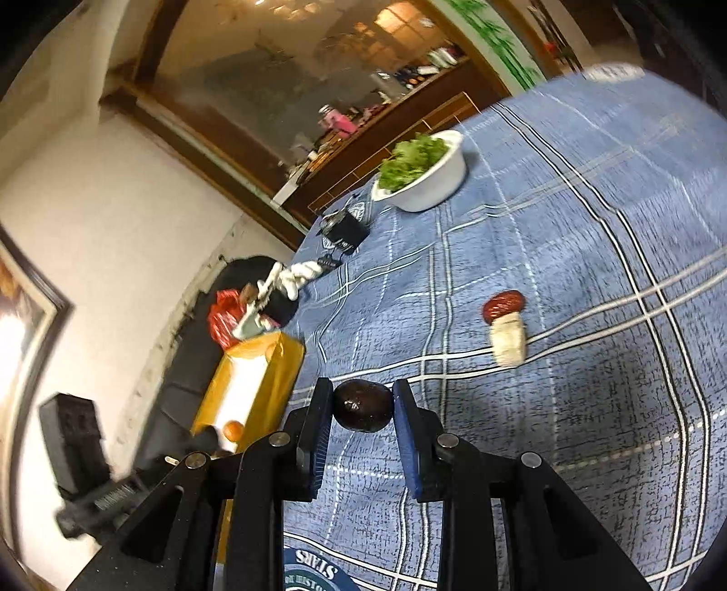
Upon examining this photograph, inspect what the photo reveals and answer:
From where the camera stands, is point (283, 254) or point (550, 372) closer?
point (550, 372)

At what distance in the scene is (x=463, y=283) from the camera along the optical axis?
0.714 feet

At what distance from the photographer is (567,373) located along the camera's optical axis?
0.389 feet

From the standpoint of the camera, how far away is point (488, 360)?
6.42 inches

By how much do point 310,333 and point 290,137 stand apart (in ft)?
4.384

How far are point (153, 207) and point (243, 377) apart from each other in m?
1.581

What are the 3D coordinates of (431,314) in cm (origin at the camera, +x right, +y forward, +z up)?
(5.9, 22.3, -0.1)

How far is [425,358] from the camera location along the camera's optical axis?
20.0 cm

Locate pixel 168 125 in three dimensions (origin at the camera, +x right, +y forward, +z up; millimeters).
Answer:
(-1221, 1164, 1208)

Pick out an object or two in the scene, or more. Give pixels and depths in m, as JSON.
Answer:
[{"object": "dark oval fruit", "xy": [363, 405], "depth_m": 0.113}]

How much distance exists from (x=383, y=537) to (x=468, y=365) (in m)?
0.127

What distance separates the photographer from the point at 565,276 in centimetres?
14.8

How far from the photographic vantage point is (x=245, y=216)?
1773 mm

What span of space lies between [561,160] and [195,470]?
1.147 ft

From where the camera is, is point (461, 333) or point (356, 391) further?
point (461, 333)

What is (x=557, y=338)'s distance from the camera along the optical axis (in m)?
0.133

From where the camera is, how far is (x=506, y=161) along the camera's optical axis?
26.4 centimetres

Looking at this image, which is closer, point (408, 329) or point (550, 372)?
point (550, 372)
